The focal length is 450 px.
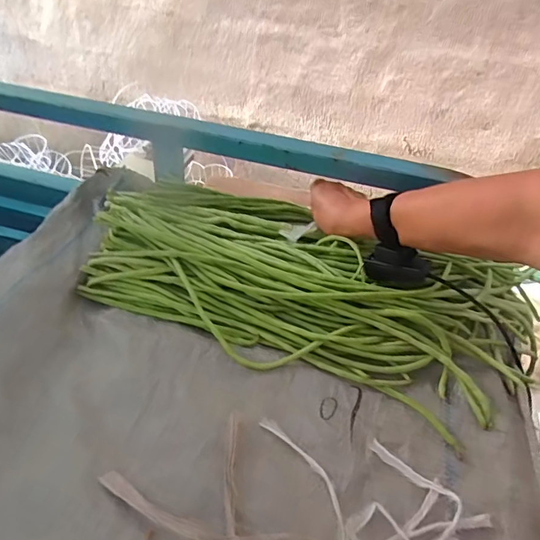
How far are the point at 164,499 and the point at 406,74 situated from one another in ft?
6.021

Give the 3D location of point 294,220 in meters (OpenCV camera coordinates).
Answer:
(0.036, -0.073, 0.666)

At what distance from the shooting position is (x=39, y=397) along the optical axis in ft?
1.517

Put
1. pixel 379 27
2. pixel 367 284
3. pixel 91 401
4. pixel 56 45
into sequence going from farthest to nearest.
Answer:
pixel 56 45 > pixel 379 27 > pixel 367 284 > pixel 91 401

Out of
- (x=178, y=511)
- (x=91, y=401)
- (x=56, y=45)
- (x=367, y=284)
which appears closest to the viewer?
(x=178, y=511)

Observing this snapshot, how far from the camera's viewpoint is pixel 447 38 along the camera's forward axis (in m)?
1.736

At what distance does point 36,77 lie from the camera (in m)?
1.995

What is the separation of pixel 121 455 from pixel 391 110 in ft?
5.905

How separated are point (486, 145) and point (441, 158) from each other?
186 mm

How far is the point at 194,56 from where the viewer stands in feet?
5.967

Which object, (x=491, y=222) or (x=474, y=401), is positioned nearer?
(x=491, y=222)

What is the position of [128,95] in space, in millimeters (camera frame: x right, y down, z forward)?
(-619, -761, 1975)

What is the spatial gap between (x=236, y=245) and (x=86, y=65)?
1.738 meters

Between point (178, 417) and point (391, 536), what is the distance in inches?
8.34

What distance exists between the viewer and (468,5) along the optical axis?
173.4 cm

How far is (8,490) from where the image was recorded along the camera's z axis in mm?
389

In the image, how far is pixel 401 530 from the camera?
0.367m

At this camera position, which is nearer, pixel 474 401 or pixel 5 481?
pixel 5 481

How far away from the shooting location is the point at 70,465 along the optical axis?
0.407 meters

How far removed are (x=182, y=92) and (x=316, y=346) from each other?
171.8 centimetres

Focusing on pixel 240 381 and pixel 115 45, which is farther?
pixel 115 45

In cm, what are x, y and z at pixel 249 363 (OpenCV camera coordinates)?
(-2.1, 9.9, 48.3)

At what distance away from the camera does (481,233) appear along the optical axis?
1.314 feet
